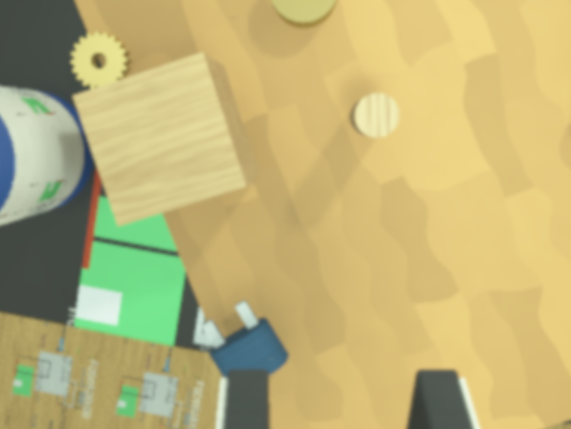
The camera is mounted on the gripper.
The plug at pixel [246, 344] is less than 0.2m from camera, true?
nope
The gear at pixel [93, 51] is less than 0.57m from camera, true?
yep
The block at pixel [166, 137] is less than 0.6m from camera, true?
yep
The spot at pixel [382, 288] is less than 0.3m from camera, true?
nope
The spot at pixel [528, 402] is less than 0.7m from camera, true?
yep
